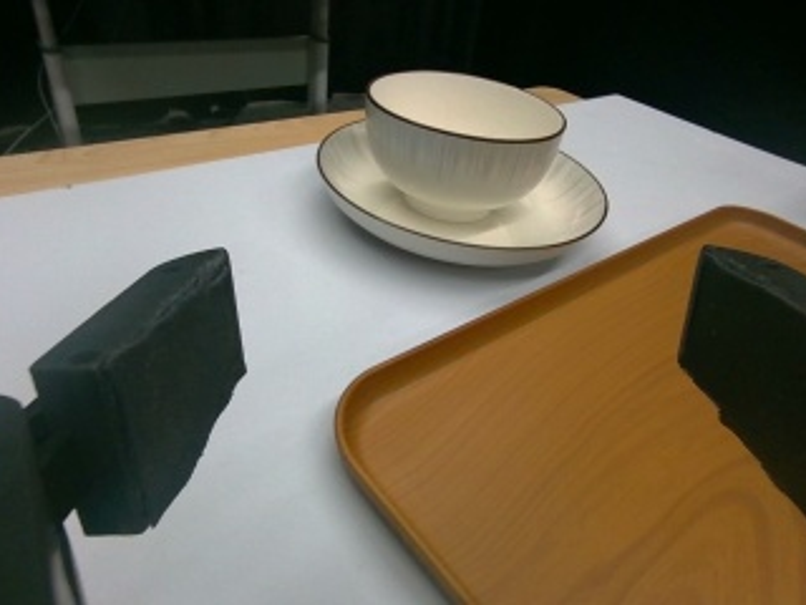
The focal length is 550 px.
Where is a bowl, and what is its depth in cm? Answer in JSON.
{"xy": [464, 157], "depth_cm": 27.6}
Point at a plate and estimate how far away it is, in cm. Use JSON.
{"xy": [527, 233], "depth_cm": 33.9}
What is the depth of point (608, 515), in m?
0.192
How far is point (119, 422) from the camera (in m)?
0.061
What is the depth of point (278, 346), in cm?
23.8
